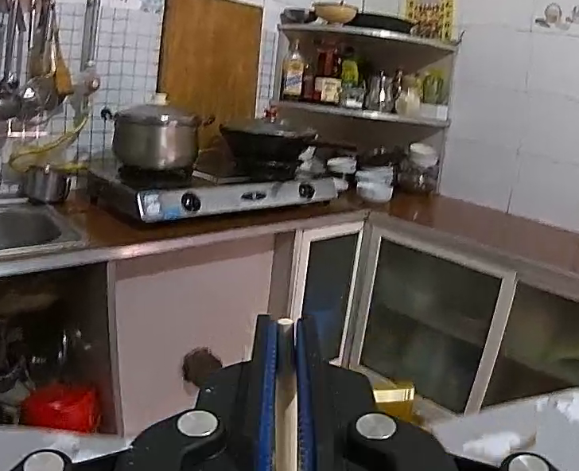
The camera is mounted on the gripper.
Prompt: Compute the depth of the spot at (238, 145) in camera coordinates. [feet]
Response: 5.0

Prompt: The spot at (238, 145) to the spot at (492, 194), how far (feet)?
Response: 3.5

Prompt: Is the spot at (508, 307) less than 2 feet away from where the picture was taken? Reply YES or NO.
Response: NO

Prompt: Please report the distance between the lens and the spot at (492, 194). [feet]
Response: 6.2

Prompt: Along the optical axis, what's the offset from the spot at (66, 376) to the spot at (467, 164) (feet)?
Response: 2.1

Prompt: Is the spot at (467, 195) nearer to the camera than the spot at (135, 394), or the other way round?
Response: spot at (135, 394)

